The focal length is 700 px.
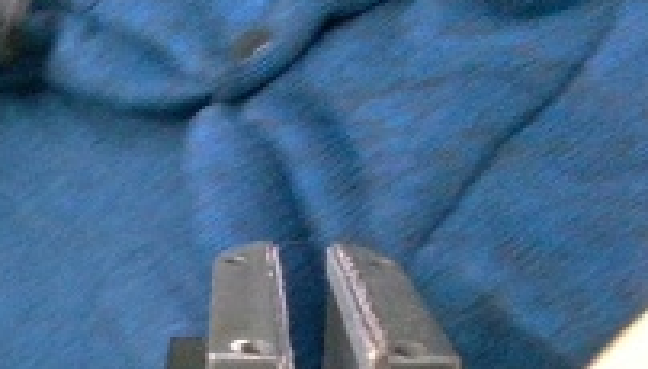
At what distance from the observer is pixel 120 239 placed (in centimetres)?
17.5

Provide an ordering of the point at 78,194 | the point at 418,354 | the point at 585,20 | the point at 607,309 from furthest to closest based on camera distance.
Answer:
1. the point at 78,194
2. the point at 585,20
3. the point at 607,309
4. the point at 418,354

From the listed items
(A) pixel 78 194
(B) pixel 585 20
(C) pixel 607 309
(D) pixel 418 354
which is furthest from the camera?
(A) pixel 78 194

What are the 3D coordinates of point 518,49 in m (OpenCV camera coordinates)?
(0.042, -0.029, 0.165)

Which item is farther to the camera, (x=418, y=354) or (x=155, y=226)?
(x=155, y=226)

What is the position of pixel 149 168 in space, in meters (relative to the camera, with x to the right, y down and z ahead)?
(-0.047, -0.004, 0.185)

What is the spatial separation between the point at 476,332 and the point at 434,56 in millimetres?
80

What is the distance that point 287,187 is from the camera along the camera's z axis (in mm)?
164

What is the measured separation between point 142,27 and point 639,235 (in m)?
0.146

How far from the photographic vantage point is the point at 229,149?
173 millimetres

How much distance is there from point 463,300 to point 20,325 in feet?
0.369

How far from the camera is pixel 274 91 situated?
0.185 m

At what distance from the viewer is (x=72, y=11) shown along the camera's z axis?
0.216 metres

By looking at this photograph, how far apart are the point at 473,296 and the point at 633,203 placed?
0.029 meters

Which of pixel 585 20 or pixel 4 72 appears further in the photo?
pixel 4 72

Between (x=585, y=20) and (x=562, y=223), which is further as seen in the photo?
(x=585, y=20)

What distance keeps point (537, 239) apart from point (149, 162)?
0.105 m

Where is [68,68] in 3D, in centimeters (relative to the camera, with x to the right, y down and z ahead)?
(-7.6, -3.4, 20.2)

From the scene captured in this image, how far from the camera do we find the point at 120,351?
0.155 metres

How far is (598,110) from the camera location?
14.0 centimetres

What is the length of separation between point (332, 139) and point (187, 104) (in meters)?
0.045

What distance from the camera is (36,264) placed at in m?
0.179

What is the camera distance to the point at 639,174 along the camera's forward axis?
0.409 feet
